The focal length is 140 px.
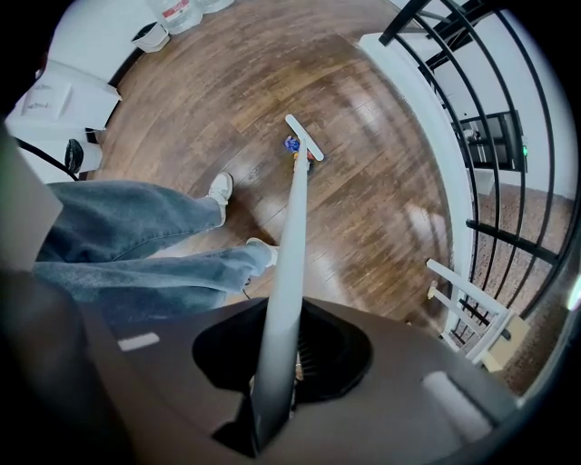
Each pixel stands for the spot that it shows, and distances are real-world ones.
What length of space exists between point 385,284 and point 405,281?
215mm

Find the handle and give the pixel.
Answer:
(292, 236)

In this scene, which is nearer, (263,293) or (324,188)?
(324,188)

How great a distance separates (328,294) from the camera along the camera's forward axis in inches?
32.46

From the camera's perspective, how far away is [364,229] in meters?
0.701

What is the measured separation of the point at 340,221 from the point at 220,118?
79.5cm

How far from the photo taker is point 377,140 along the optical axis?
1.848 feet

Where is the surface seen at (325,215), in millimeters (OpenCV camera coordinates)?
(188, -70, 672)

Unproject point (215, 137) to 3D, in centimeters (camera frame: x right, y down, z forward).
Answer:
(-34.7, -44.2, 54.1)

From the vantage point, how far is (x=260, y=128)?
1.778 feet

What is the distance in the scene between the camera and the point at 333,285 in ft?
2.636

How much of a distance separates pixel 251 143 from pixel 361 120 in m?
0.565

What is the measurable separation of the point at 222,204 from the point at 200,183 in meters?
0.185

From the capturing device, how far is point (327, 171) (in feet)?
1.998

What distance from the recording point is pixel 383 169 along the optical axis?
0.608 m

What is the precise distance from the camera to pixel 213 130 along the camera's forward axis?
529 millimetres

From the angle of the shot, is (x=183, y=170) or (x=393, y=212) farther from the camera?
(x=393, y=212)
